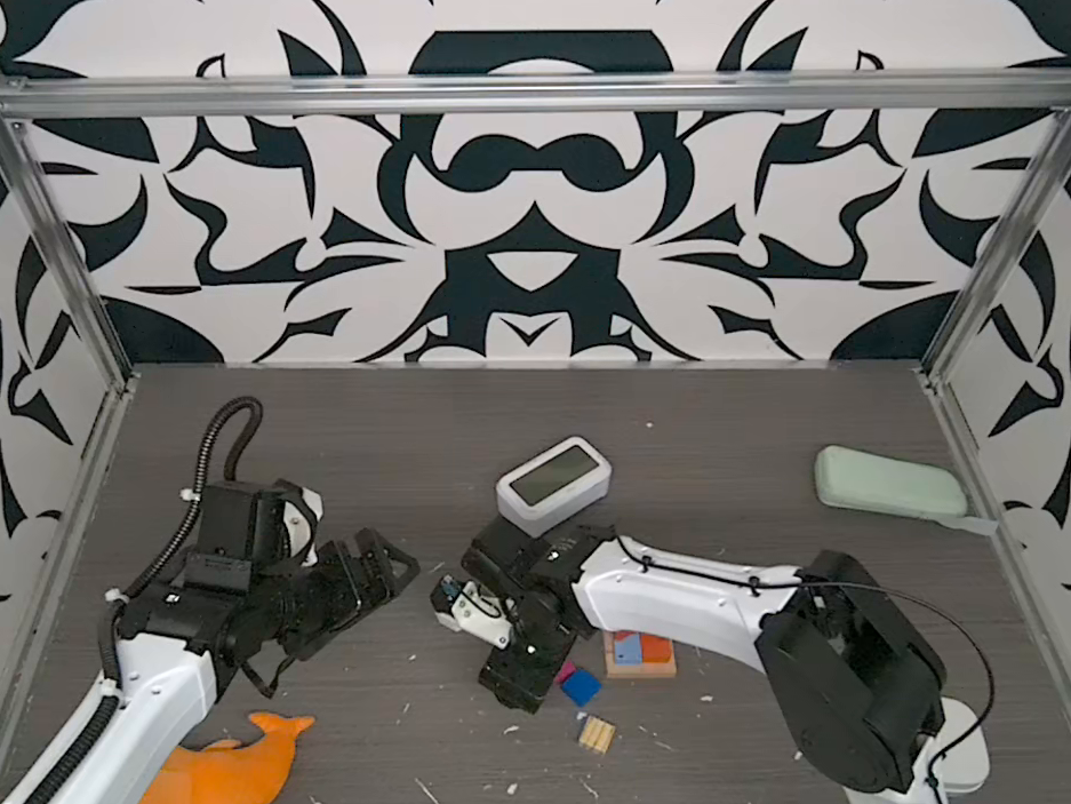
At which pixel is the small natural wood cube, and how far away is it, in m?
(596, 734), 0.883 m
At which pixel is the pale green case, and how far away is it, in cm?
(847, 478), 108.3 cm
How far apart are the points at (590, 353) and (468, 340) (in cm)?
18.2
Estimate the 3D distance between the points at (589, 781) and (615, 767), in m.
0.032
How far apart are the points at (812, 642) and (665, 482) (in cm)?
56.6
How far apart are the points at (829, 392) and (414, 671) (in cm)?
72.6
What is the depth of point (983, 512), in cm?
111.4
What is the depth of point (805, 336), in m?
1.247
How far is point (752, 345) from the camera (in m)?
1.259
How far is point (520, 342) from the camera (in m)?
1.258
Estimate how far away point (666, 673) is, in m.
0.926
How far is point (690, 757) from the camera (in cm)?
88.6
